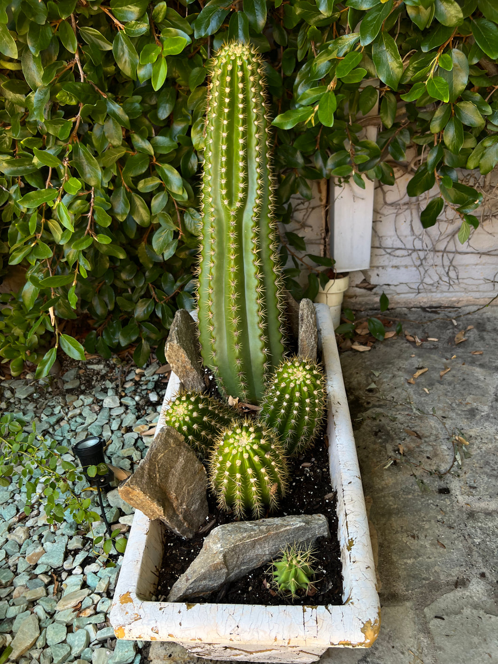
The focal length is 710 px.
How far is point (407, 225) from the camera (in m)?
1.75
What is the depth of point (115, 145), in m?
1.26
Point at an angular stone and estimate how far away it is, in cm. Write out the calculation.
Location: (244, 551)
Opposite edges: (167, 596), (321, 514)
Size in pixels = √((321 - 167)² + (596 - 514)²) = 174 px
Actual size ≈ 23.5 cm
Depth = focal length × actual size / size in pixels = 710 × 23.5 / 174 = 95.9 cm
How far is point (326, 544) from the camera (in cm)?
100.0
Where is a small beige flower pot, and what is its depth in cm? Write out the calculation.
Location: (334, 297)
Opposite edges: (334, 329), (337, 277)
Size in pixels = √((337 - 334)² + (329 - 277)²) = 52 px
Actual size ≈ 12.7 cm
Depth = focal length × actual size / size in pixels = 710 × 12.7 / 52 = 173.4 cm
